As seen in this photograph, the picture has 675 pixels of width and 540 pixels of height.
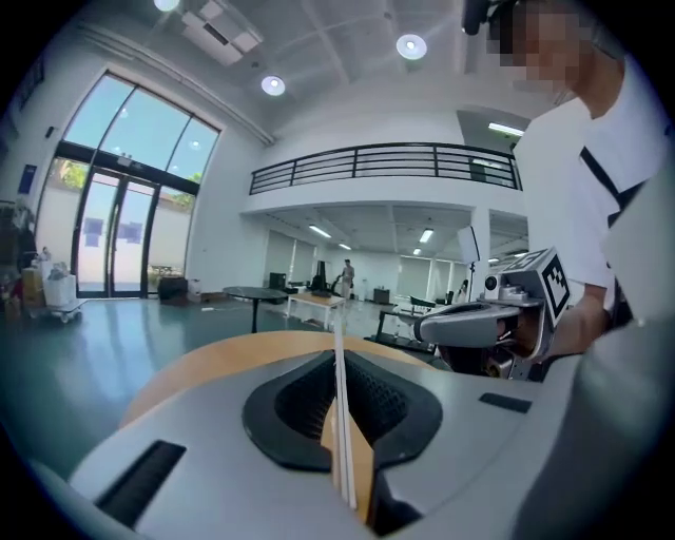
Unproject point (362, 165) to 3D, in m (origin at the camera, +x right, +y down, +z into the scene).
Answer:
(0.510, -2.055, 2.611)

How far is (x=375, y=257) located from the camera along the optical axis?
588.3 cm

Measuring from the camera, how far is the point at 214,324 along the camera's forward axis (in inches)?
83.83

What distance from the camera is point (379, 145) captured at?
2.429 metres

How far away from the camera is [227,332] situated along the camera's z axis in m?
2.003

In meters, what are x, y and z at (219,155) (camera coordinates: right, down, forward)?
(-2.747, -2.861, 2.784)

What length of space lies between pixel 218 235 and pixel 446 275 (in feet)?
23.340

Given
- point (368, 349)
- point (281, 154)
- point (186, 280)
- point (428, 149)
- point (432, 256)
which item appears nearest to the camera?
point (368, 349)

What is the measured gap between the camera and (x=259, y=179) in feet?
11.868

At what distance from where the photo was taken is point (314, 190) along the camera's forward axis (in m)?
2.808

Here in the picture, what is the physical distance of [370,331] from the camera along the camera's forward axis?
3494mm

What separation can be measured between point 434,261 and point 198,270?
7.091 meters

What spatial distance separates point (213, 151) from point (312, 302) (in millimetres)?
4185

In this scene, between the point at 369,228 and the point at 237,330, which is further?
the point at 369,228

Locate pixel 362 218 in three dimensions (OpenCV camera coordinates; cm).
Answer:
(67.5, -138.8, 378.5)

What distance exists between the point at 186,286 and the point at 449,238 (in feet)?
21.581

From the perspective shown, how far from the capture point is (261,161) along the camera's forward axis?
3.722m

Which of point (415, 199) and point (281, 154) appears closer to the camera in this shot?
point (415, 199)

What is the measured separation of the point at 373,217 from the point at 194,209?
4124 millimetres

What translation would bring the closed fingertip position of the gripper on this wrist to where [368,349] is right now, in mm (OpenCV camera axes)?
(143, 282, 559)

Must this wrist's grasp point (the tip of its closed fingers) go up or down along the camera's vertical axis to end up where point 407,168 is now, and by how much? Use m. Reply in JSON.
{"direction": "up", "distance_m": 1.877}

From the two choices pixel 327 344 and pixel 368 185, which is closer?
pixel 327 344

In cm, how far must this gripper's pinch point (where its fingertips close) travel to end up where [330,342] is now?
64.6

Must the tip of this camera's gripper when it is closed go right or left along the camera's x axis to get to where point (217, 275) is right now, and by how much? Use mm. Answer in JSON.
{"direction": "left", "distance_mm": 2892}

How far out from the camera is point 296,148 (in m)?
3.219

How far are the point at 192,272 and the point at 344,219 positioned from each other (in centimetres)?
392.0

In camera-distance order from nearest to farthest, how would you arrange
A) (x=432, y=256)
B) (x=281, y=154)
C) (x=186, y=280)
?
(x=186, y=280) → (x=281, y=154) → (x=432, y=256)
